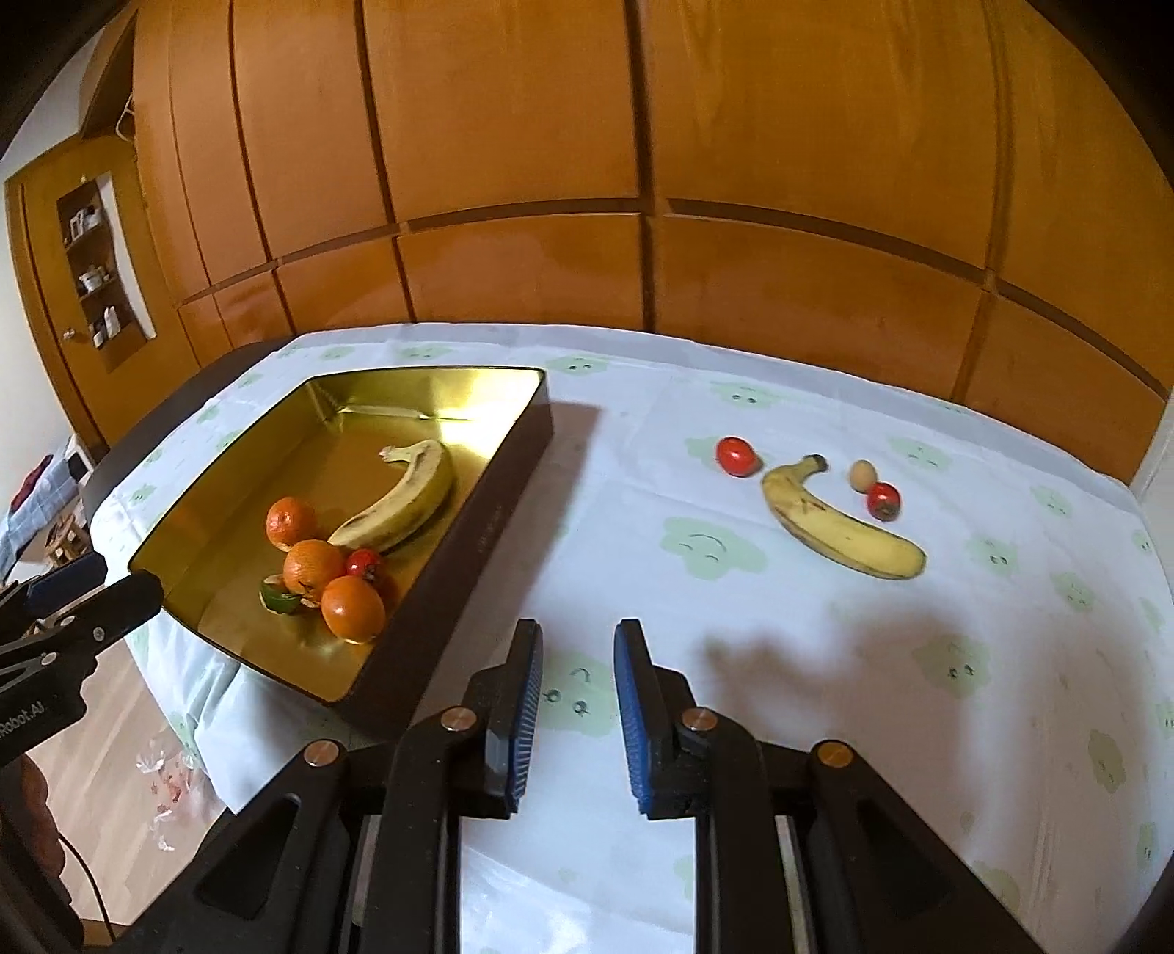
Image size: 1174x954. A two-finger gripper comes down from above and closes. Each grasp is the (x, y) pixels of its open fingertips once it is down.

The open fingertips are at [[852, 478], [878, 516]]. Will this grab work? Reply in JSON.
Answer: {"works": false, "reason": "too_narrow"}

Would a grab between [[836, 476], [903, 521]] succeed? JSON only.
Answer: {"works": true}

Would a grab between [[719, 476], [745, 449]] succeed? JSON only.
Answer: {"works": true}

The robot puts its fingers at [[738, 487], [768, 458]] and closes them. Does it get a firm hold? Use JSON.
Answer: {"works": false, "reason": "slips"}

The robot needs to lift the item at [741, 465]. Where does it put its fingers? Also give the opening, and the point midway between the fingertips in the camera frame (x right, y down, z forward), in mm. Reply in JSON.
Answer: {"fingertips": [[698, 454], [768, 459]], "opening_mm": 55, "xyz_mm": [117, -42, 323]}

